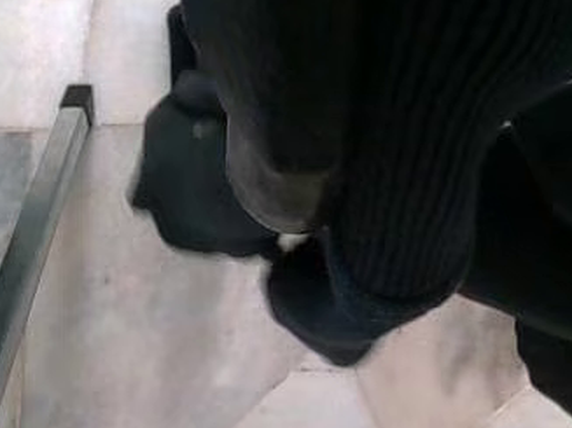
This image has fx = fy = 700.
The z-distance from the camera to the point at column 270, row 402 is 66.2 cm.
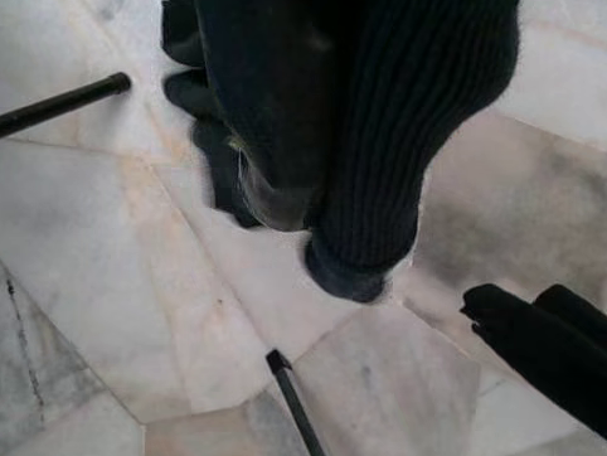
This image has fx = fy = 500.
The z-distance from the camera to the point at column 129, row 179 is 66.9 cm.
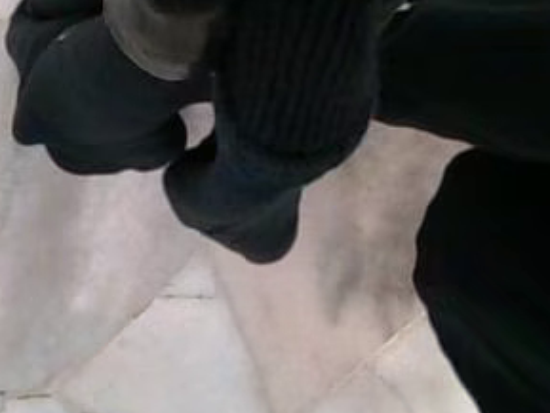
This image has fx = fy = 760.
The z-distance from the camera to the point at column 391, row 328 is 66.9 cm.
